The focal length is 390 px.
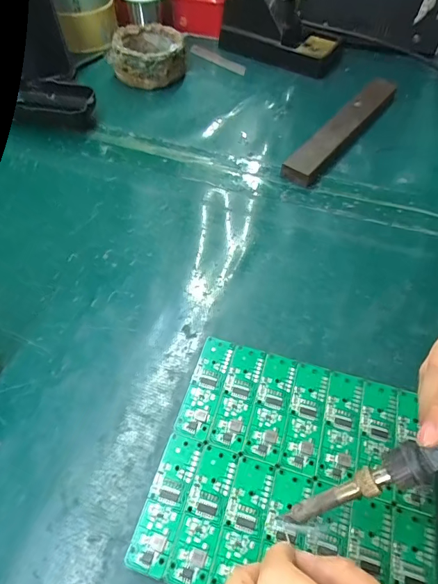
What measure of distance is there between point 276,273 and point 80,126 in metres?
0.271

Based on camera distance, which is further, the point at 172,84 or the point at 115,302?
the point at 172,84

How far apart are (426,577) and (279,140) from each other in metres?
0.386

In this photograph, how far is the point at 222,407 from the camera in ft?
0.806

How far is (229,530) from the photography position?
0.207 meters

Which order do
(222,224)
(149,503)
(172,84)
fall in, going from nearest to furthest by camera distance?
(149,503) < (222,224) < (172,84)

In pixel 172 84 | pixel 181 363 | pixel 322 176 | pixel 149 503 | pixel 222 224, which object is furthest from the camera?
pixel 172 84

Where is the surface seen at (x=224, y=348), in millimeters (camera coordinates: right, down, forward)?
(4, 39, 270)

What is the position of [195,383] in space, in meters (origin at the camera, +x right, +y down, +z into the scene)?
(-0.015, 0.059, 0.254)

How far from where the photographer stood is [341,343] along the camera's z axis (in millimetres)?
286

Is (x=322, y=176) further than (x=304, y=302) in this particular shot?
Yes

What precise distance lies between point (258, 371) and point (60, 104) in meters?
0.367

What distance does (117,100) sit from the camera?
454 millimetres

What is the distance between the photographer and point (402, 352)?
0.281m

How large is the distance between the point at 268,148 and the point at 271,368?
0.256 m

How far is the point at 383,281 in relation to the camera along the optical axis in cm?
31.8

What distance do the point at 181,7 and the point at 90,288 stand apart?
43.4cm

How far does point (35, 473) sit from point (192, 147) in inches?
12.86

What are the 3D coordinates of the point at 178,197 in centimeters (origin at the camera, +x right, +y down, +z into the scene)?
(-3.8, -8.9, 37.0)

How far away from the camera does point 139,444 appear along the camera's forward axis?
243 millimetres

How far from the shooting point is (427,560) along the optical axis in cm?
20.0

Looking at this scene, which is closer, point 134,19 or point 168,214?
point 168,214

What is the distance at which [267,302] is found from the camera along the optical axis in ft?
1.002
